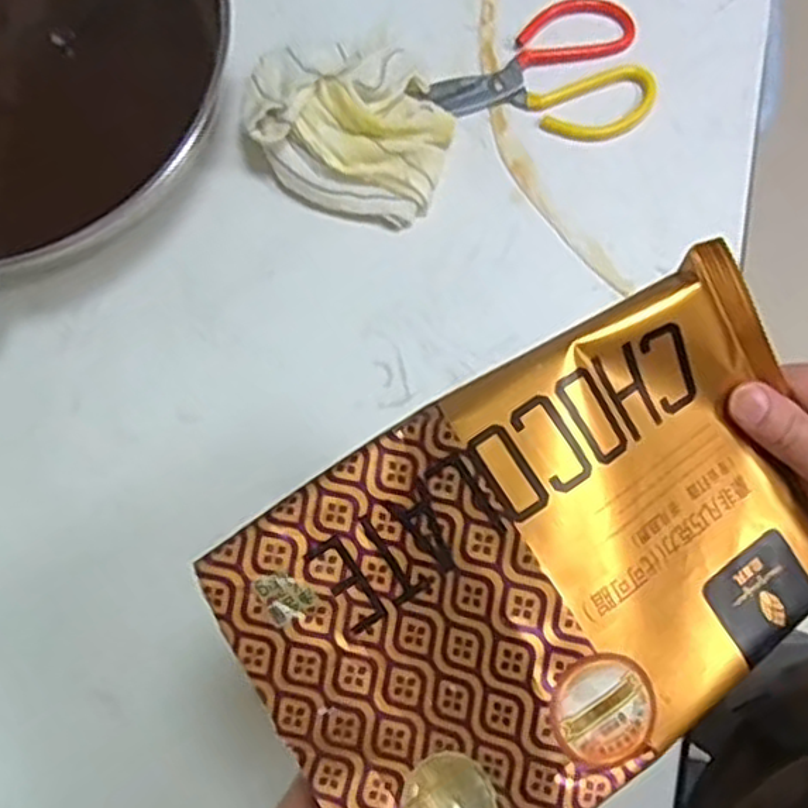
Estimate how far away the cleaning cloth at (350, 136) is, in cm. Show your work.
Edge pixels: (242, 125), (457, 125)
True span: about 16.4 cm
Span in pixels = 457 - 242 = 215 px
Focal length: about 880 px
Distance from the camera = focal length * true span / span in pixels = 880 * 16.4 / 215 = 67.1 cm
